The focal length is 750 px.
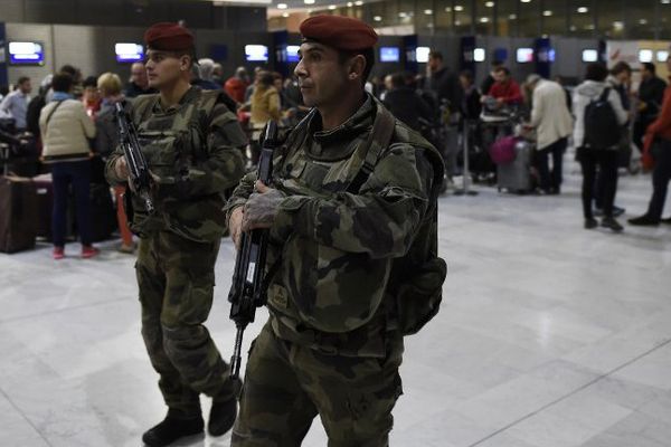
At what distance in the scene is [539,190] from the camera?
32.2ft

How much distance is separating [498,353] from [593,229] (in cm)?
382

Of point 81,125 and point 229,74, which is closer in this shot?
point 81,125

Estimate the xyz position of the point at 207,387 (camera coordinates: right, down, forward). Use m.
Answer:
(-0.52, 0.66, 3.00)

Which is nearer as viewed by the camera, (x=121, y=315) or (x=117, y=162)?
(x=117, y=162)

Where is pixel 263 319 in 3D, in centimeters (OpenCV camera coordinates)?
(-47, 62, 480)

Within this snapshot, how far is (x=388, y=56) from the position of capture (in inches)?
789

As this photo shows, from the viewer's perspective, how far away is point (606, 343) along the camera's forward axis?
4.28 m

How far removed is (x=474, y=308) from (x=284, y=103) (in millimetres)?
6998

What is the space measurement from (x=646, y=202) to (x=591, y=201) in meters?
1.90

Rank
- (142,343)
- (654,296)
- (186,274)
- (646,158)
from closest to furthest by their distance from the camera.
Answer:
1. (186,274)
2. (142,343)
3. (654,296)
4. (646,158)

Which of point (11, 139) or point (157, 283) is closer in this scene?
point (157, 283)

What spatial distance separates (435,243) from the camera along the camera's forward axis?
1.94 m

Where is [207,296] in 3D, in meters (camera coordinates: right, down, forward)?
(-0.52, 0.29, 3.00)

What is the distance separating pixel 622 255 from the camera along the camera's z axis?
21.1 feet

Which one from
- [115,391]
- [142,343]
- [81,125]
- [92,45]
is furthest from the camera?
[92,45]

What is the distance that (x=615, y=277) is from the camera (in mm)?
5703

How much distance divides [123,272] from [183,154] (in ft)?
11.3

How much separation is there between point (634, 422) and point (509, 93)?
8.27 metres

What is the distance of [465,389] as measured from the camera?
3641 millimetres

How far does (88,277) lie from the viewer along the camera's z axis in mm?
5922

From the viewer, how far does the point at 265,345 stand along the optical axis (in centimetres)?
194

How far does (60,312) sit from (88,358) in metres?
1.02
